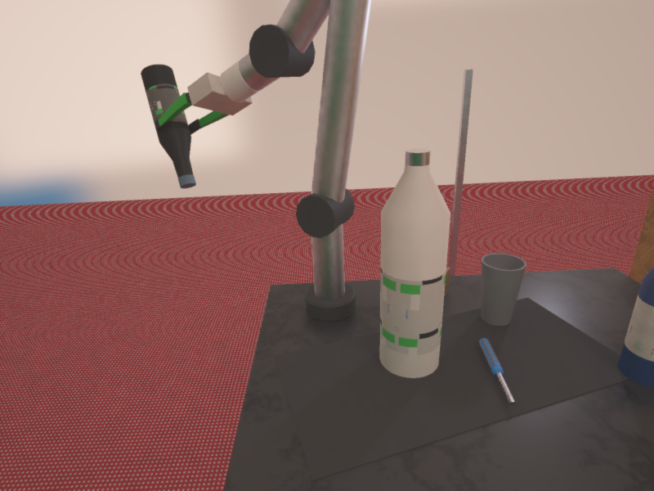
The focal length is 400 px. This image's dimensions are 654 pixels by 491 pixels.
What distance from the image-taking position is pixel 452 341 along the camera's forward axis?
0.641m

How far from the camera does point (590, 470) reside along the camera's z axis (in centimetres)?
42.7

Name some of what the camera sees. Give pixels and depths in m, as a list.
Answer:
- cup [500, 286]: 0.641 m
- bottle [176, 130]: 0.743 m
- screwdriver [495, 367]: 0.560 m

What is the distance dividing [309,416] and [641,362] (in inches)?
17.48

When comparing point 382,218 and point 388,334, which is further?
point 388,334

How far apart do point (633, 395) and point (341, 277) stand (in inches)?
17.37

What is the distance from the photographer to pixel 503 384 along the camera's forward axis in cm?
53.3

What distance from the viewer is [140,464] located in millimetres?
1508

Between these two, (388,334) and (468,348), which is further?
(468,348)

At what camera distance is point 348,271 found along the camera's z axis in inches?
115.51

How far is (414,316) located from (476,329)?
199 mm

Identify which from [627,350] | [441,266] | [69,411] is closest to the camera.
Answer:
[441,266]

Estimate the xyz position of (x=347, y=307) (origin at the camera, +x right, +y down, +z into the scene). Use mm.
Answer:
(37, 109, 709)

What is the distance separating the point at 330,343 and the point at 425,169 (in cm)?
32.2

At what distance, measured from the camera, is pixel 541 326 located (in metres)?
0.669

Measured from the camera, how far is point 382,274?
541 mm

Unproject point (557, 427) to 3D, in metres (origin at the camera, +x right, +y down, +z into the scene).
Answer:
(0.278, 0.219, 0.480)

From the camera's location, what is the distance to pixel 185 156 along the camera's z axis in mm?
758
